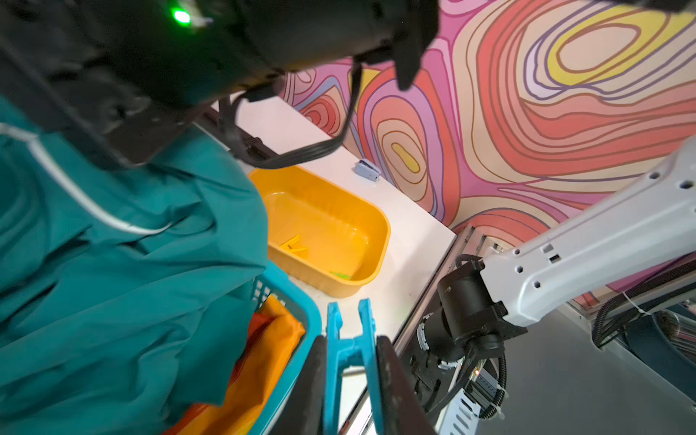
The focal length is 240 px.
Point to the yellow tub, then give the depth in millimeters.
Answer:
[380, 233], 416 millimeters

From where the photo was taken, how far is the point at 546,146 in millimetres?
435

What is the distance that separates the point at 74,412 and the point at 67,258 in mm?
75

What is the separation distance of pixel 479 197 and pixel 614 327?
1.060 ft

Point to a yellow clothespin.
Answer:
[294, 247]

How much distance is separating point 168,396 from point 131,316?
0.207ft

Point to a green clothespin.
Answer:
(341, 276)

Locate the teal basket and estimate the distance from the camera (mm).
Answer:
(301,313), 239 mm

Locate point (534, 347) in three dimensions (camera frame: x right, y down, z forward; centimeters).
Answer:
(31.3, 21.2, 41.1)

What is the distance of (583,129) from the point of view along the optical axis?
0.398m

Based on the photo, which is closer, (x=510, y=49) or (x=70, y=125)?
(x=70, y=125)

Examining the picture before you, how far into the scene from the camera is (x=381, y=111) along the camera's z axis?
0.610m

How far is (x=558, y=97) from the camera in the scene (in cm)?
40.0

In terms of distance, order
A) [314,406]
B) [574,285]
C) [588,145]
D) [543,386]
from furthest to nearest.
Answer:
[588,145], [543,386], [574,285], [314,406]

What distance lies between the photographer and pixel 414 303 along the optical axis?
403mm

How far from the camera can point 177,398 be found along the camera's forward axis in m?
0.161

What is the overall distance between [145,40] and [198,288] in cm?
11.9

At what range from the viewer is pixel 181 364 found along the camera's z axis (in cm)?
16.7

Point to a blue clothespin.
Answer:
[348, 354]

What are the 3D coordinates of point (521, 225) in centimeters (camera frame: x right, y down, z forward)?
(36.6, 2.2, 51.8)

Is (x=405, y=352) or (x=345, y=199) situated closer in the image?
(x=405, y=352)

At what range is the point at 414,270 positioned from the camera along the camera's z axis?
448mm
